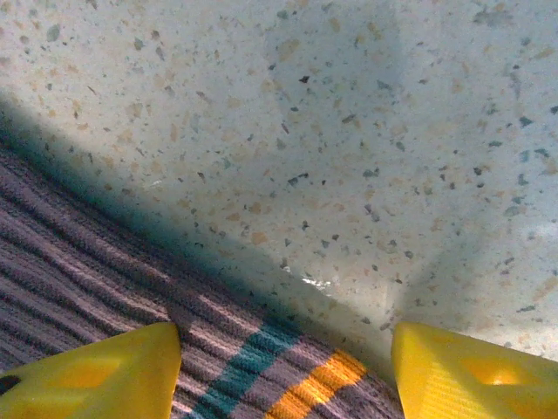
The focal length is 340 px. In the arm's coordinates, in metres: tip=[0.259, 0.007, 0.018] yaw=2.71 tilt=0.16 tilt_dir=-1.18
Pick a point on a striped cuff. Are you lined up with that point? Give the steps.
Striped cuff: pixel (288, 384)
Where the gripper would land: (285, 336)
Offset right in the picture ≈ 0.001 m
Offset up in the picture ≈ -0.018 m
Picture right, in the arm's axes = (cos(yaw), sin(yaw)) = (cos(2.71), sin(2.71)) = (-0.908, 0.418)
Picture up, in the arm's axes = (-sin(yaw), cos(yaw)) = (-0.418, -0.908)
Move = offset right * picture right + offset up * picture up = 0.001 * (-0.908, 0.418) + (-0.018) * (-0.418, -0.908) = (0.007, 0.017) m
Target = tip + move = (0.259, 0.007) + (0.007, 0.017) = (0.266, 0.024) m
Length of the move = sqrt(0.007^2 + 0.017^2) = 0.018 m
Lined up (within 0.02 m)? 0.018 < 0.02, so yes
